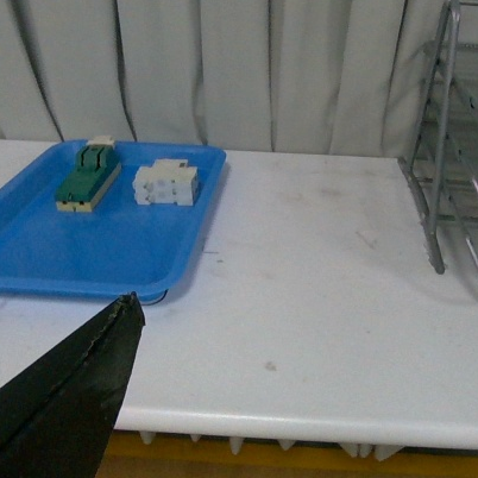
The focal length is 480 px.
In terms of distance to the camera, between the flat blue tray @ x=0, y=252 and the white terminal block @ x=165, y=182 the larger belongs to the white terminal block.
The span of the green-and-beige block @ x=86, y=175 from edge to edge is 5.7 cm.
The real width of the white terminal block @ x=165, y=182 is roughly 8.3 cm.
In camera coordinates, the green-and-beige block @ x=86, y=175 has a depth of 63.9 cm.
